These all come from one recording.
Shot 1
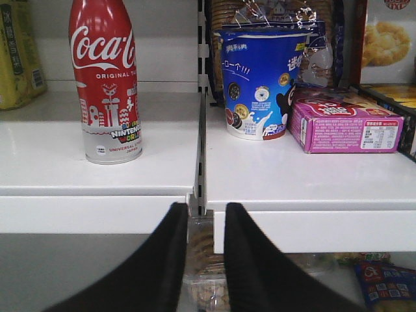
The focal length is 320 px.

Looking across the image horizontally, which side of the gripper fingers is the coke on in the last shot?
Left.
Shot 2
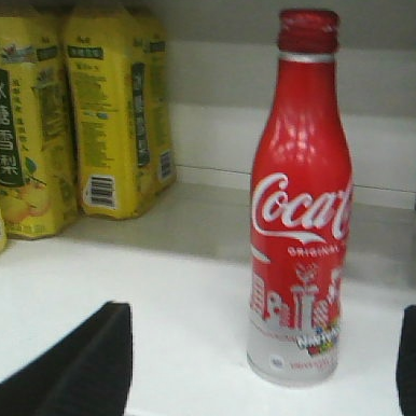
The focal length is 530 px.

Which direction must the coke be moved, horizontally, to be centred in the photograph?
Left.
